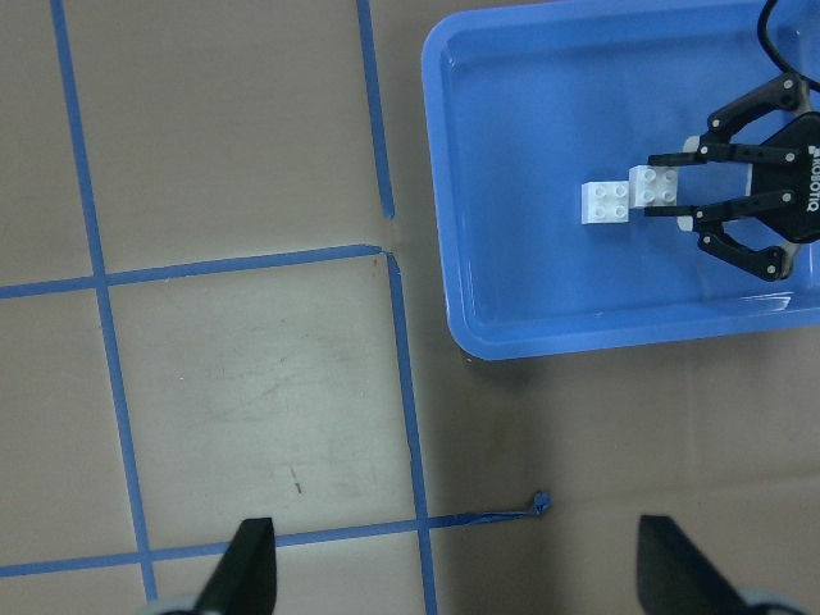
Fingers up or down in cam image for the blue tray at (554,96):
Up.
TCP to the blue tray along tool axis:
34.2 centimeters.
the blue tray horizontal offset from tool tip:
Right by 10.2 centimeters.
